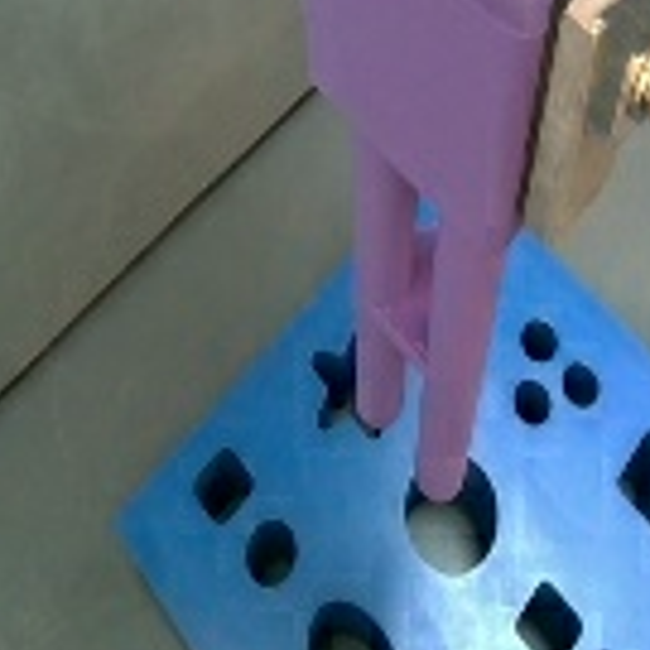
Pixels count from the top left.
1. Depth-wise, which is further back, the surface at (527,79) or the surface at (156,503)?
The surface at (156,503), it's more distant.
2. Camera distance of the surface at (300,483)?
Maybe 0.36 meters.
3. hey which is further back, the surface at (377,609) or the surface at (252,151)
The surface at (252,151) is the farther one.
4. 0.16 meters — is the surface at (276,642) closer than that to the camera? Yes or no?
No
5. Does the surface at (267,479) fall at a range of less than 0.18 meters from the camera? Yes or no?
No
